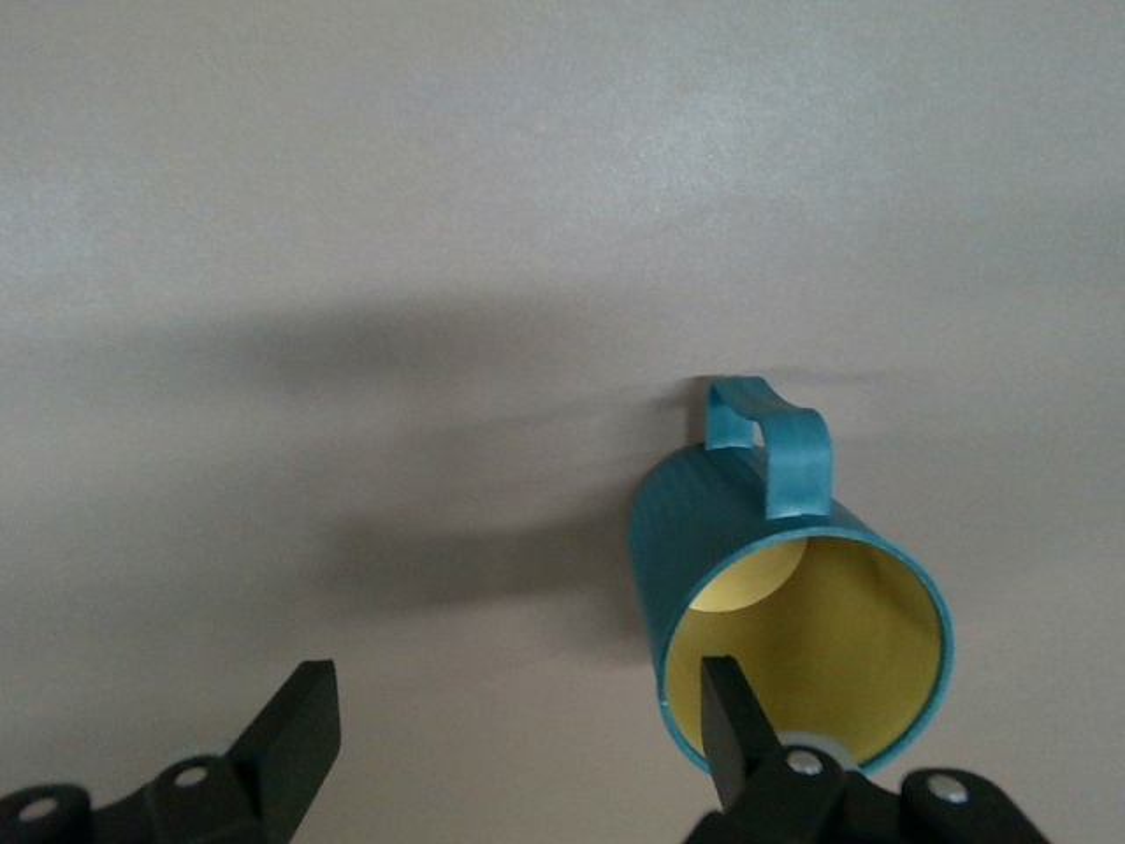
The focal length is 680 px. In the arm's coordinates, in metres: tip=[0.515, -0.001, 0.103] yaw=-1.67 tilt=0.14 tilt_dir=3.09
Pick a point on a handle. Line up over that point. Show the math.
Handle: at (740, 403)
Spot straight below the gripper: (534, 510)
Gap right in the image ≈ 0.066 m
Gap up in the image ≈ 0.052 m
Image right, in the arm's axes = (cos(yaw), sin(yaw)) = (cos(-1.67), sin(-1.67)) = (-0.099, -0.995)
Image up, in the arm's axes = (-sin(yaw), cos(yaw)) = (0.995, -0.099)
Move = gap right * image right + gap up * image up = 0.066 * (-0.099, -0.995) + 0.052 * (0.995, -0.099) = (0.045, -0.071) m
New position = tip + move = (0.515, -0.001) + (0.045, -0.071) = (0.560, -0.072) m
Length of the move = sqrt(0.045^2 + (-0.071)^2) = 0.084 m
Lined up to begin with (within 0.02 m)? 0.084 >= 0.02, so no
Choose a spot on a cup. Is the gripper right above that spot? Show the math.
Cup: at (760, 572)
Spot straight below the gripper: (534, 510)
Gap right in the image ≈ 0.088 m
Gap up in the image ≈ -0.024 m
Image right, in the arm's axes = (cos(yaw), sin(yaw)) = (cos(-1.67), sin(-1.67)) = (-0.099, -0.995)
Image up, in the arm's axes = (-sin(yaw), cos(yaw)) = (0.995, -0.099)
Move = gap right * image right + gap up * image up = 0.088 * (-0.099, -0.995) + (-0.024) * (0.995, -0.099) = (-0.033, -0.085) m
New position = tip + move = (0.515, -0.001) + (-0.033, -0.085) = (0.482, -0.086) m
Length of the move = sqrt((-0.033)^2 + (-0.085)^2) = 0.091 m
Lined up (within 0.02 m)? 0.091 >= 0.02, so no
